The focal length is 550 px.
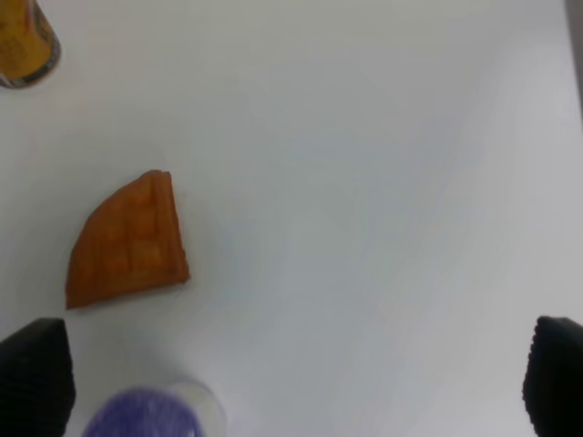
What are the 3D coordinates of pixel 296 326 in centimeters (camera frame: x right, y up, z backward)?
(0.5, -7.0, -36.7)

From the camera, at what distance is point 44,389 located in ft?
0.34

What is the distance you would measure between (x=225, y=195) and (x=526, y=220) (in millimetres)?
212

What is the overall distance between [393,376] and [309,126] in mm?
187

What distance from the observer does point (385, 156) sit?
0.40 meters

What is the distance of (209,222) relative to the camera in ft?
1.28

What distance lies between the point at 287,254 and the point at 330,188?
5.8 centimetres

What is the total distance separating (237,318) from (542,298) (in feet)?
0.67

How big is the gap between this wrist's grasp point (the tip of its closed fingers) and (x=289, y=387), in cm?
24.8

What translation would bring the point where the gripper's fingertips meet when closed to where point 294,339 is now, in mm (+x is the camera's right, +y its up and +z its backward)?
(-1, -47, -244)

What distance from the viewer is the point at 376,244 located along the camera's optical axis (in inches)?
15.03

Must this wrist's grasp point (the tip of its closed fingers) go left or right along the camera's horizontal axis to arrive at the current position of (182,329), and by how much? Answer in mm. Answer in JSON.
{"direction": "left", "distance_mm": 76}

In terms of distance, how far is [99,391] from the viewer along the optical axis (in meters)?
0.36

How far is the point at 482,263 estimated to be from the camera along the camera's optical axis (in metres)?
0.38

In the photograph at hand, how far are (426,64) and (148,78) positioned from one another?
0.21m

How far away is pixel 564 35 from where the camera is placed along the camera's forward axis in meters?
0.43

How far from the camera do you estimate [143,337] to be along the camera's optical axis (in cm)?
36.9

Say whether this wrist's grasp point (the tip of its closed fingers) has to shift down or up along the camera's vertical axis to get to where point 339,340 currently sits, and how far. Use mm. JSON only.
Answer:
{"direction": "down", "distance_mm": 48}

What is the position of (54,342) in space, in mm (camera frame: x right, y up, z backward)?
(-46, -24, -108)

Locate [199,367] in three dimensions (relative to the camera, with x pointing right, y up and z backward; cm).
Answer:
(-5.9, -9.5, -36.2)

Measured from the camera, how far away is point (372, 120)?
0.41 metres

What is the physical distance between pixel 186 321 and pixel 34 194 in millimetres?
147
